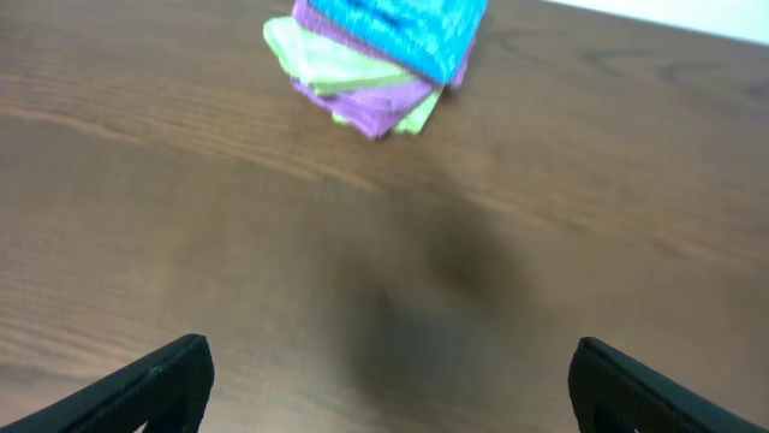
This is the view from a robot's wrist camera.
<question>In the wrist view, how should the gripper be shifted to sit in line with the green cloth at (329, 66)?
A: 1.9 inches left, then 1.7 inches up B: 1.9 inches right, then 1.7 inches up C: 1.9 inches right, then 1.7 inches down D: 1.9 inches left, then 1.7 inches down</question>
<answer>A</answer>
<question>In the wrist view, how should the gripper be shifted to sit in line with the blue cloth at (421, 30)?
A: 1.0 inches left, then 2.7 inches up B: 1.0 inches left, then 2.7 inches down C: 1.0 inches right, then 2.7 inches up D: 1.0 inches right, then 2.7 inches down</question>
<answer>C</answer>
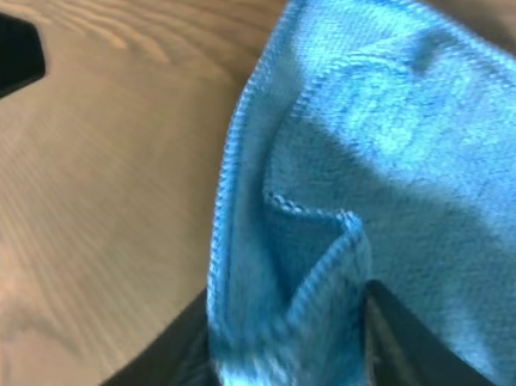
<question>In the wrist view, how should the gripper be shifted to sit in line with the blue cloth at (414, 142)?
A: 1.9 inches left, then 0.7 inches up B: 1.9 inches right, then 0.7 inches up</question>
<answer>B</answer>
